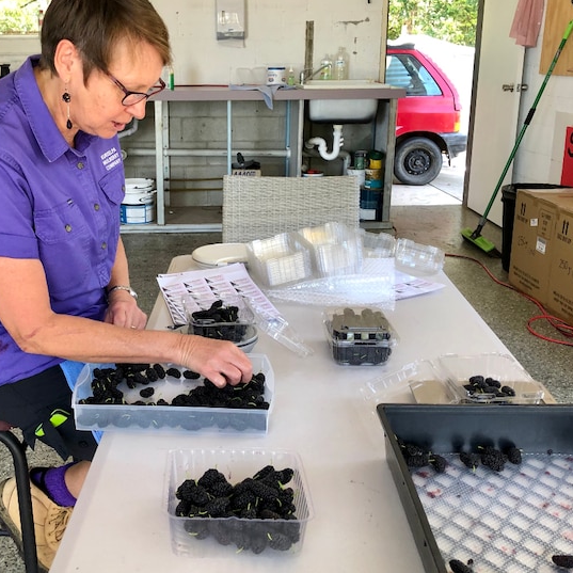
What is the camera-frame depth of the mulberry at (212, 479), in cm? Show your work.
Edge pixels: (198, 480), (226, 480)
Real size parallel to the image plane ≈ 3.6 cm
Size in the image = 226 - 198 = 28 px
Focal length ≈ 710 px
Depth = focal length · real size / size in the image = 710 · 3.6 / 28 = 91.3 cm
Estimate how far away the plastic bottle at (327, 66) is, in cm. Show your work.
Edge pixels: (327, 55), (325, 80)
Real size parallel to the image plane ≈ 19.4 cm
Size in the image = √((327 - 325)² + (80 - 55)²) = 25 px
Depth = focal length · real size / size in the image = 710 · 19.4 / 25 = 551.0 cm
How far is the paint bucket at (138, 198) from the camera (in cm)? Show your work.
Edge pixels: (138, 177), (138, 224)
Real size parallel to the image plane ≈ 34.9 cm
Size in the image = 224 - 177 = 47 px
Depth = focal length · real size / size in the image = 710 · 34.9 / 47 = 527.2 cm
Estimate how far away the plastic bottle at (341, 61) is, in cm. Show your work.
Edge pixels: (340, 47), (340, 80)
Real size parallel to the image plane ≈ 26.1 cm
Size in the image = 80 - 47 = 33 px
Depth = focal length · real size / size in the image = 710 · 26.1 / 33 = 561.5 cm
